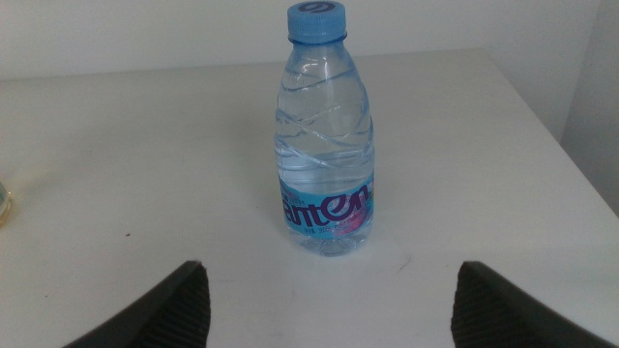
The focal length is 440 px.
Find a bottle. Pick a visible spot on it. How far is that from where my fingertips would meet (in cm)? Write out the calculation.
Where the fingertips would meet: pixel (333, 290), depth ≈ 11.9 cm
Bottle: pixel (325, 130), depth ≈ 25.7 cm
Ahead = object depth - fingertip depth = 25.7 - 11.9 = 13.8 cm
Right of the fingertips ≈ 0.3 cm
Down from the fingertips ≈ -5.7 cm
Distance = sqrt(ahead^2 + right^2 + down^2) = sqrt(13.8^2 + 0.3^2 + (-5.7)^2) = 14.9 cm
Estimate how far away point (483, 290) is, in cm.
10.0
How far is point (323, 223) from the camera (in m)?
0.291
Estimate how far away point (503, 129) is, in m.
0.446
